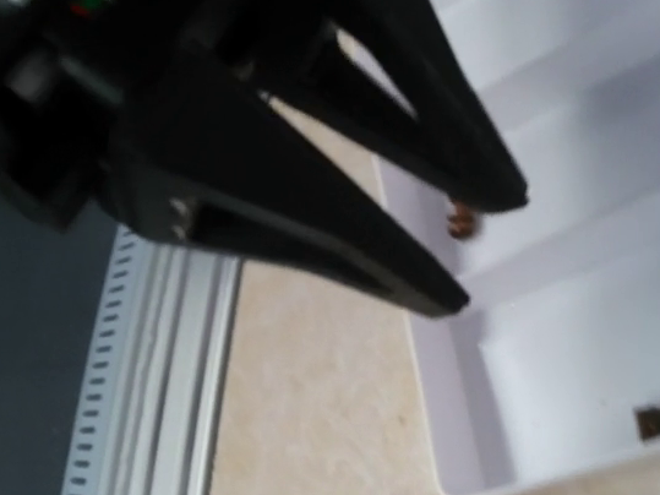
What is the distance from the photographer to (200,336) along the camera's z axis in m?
0.35

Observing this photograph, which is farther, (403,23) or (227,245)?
(227,245)

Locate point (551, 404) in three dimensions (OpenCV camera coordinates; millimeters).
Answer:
(82, 58, 219)

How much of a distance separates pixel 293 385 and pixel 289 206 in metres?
0.20

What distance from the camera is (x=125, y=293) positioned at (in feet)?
1.34

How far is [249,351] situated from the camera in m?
0.32

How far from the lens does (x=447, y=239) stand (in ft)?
0.91

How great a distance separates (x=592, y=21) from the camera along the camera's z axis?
10.79 inches

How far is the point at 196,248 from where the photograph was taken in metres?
0.15

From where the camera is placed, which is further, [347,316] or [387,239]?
[347,316]

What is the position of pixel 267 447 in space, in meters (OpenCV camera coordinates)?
(-0.030, 0.096, 0.290)

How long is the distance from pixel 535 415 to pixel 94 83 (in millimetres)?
191

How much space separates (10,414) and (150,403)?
0.568ft

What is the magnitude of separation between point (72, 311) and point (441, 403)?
1.033 feet

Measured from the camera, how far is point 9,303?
0.51m

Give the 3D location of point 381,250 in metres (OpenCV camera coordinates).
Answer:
(0.010, 0.001, 0.120)

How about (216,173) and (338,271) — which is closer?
(216,173)

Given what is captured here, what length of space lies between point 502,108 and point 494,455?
0.15m

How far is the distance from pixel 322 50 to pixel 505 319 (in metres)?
0.14

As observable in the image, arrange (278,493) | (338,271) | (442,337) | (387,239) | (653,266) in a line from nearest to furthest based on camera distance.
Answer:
(387,239), (338,271), (653,266), (442,337), (278,493)

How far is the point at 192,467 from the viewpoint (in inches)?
12.25

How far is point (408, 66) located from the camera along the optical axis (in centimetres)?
12.8

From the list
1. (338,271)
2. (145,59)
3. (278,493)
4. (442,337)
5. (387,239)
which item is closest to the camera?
(145,59)
